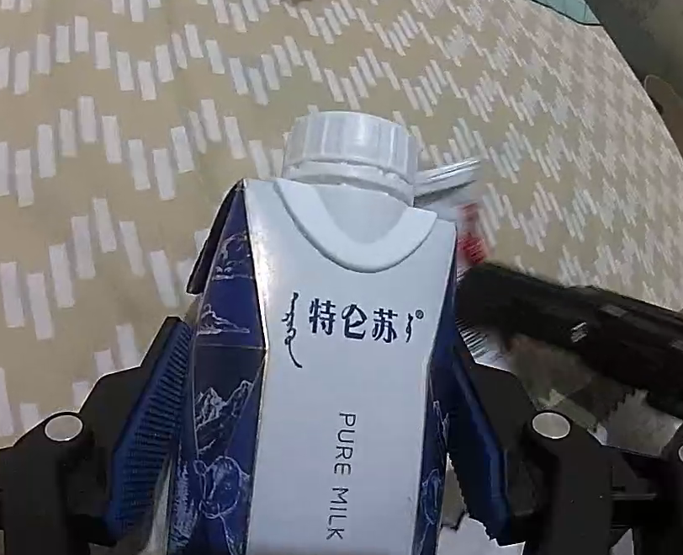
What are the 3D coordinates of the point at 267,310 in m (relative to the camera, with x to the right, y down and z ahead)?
(-0.012, 0.006, 0.085)

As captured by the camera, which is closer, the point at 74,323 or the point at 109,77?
the point at 74,323

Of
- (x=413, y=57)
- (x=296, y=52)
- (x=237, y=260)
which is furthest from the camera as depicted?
(x=413, y=57)

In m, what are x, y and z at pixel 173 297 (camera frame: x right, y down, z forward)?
(-0.044, 0.006, 0.132)

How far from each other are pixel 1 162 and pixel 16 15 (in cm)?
5.8

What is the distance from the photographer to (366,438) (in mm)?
83

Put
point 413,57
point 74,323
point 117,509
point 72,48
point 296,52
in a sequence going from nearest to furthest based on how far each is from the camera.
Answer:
point 117,509 < point 74,323 < point 72,48 < point 296,52 < point 413,57

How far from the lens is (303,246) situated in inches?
3.58

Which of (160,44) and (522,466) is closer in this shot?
(522,466)

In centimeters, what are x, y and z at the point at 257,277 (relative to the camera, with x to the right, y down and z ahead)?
(-1.4, 0.0, 8.7)

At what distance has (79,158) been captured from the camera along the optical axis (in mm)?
128

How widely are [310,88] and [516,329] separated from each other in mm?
114

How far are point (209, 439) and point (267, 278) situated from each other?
0.029 m

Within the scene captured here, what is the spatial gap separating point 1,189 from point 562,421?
138mm

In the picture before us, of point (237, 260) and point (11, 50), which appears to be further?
point (11, 50)

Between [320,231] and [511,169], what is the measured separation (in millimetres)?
176

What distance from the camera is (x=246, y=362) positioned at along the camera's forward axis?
8.3 centimetres

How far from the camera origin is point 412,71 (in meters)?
0.226

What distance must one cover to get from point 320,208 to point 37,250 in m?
0.076

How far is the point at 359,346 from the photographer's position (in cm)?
8.7

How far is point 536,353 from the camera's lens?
202mm

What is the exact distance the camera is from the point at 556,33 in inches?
14.41

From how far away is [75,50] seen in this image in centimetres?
13.7
